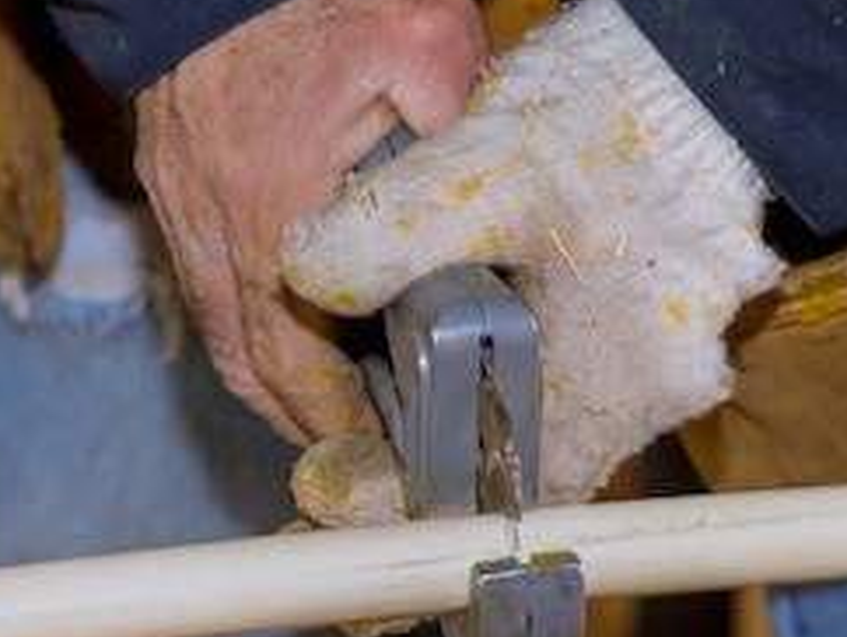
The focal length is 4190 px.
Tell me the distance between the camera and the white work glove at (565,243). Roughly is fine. 115 cm
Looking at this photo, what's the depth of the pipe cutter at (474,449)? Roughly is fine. 113 cm
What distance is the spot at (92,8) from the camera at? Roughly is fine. 121 cm
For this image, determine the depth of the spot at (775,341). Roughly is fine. 122 cm
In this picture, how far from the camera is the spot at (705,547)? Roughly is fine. 111 cm
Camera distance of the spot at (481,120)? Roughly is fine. 115 cm
